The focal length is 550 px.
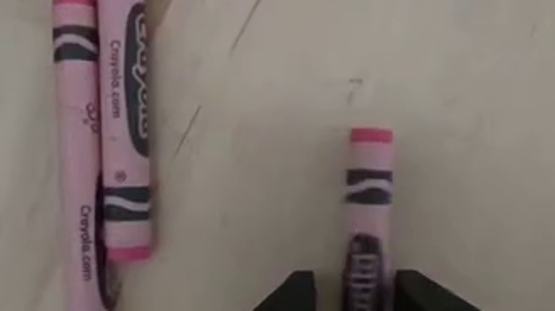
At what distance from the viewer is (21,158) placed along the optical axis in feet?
0.354

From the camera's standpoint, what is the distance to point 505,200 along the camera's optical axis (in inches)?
4.03

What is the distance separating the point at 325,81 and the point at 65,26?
4.8 cm

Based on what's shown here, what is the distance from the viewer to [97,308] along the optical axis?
103mm

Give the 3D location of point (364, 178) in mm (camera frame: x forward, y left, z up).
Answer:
(99, -16, -4)

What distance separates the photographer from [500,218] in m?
0.102

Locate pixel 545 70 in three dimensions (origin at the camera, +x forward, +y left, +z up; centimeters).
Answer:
(10.2, -5.1, 1.6)

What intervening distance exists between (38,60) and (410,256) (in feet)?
0.264

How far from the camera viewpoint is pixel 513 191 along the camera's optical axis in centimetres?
10.2

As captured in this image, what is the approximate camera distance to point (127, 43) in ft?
0.334

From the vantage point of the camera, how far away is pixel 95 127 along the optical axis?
105mm

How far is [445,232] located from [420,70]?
31mm

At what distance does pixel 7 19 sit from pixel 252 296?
0.071 m

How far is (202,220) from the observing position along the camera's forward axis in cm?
10.5

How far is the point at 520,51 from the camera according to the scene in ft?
0.337

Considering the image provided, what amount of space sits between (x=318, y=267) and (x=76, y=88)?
0.056 meters

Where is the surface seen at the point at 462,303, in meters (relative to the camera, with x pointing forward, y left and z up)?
(0.085, -0.030, -0.024)

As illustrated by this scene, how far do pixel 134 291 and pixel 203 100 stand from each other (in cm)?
3.9
